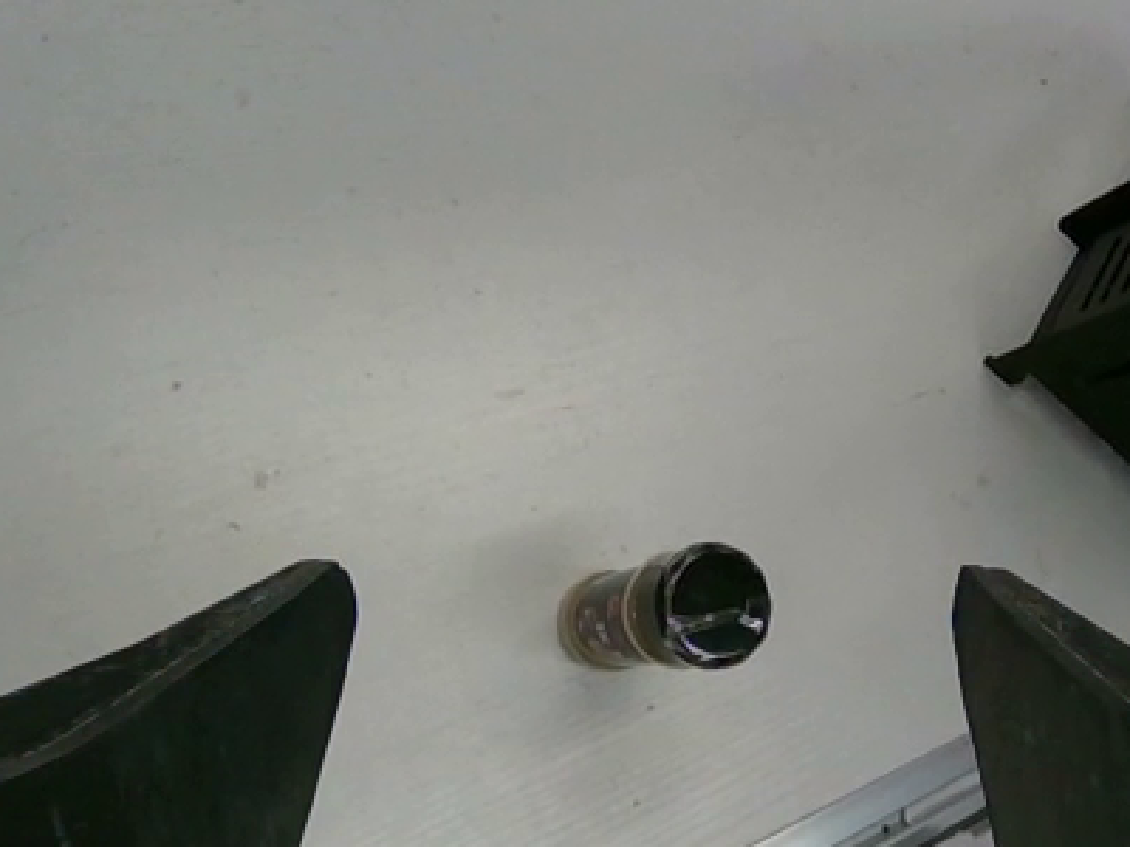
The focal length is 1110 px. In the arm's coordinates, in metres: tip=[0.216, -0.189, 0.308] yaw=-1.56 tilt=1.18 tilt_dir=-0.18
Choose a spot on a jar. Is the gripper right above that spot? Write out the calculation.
Jar: at (668, 611)
Spot straight below the gripper: (332, 686)
Error right in the picture: about 0.084 m
Error up in the picture: about 0.021 m
Picture right, in the arm's axes = (cos(yaw), sin(yaw)) = (cos(-1.56), sin(-1.56)) = (0.011, -1.000)
Picture up, in the arm's axes = (-sin(yaw), cos(yaw)) = (1.000, 0.011)
Move = error right * picture right + error up * picture up = 0.084 * (0.011, -1.000) + 0.021 * (1.000, 0.011) = (0.022, -0.084) m
Goal = tip + move = (0.216, -0.189) + (0.022, -0.084) = (0.238, -0.273) m
Distance to move = sqrt(0.022^2 + (-0.084)^2) = 0.087 m
Lined up (within 0.02 m)? 0.087 >= 0.02, so no
